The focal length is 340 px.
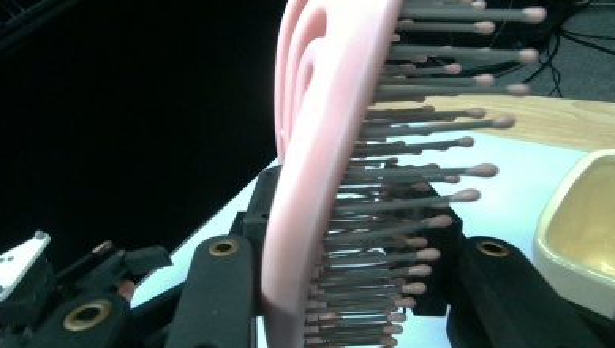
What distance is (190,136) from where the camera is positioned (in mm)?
1095

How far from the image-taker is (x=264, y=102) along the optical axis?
1.230 m

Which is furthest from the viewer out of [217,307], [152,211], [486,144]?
[152,211]

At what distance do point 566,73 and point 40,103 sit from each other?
5.583 feet

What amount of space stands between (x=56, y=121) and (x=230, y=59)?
51.5 cm

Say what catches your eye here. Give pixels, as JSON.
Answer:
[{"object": "brush", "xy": [324, 144]}]

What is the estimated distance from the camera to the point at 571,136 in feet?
1.173

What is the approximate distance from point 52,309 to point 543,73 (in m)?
1.623

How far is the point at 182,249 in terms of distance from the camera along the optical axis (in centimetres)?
48.5

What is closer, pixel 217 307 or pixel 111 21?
pixel 217 307

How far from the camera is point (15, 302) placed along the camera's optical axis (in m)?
0.244

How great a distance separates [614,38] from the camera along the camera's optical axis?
1.294 m

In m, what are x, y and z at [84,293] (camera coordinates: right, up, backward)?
(-0.197, -0.105, -0.298)

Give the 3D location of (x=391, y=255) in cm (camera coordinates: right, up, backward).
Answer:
(1.8, -1.8, -7.4)

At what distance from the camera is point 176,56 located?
3.272ft

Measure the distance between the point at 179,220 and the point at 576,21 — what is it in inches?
70.66

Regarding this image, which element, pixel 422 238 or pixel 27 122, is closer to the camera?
pixel 422 238

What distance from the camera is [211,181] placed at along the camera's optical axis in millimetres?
1186
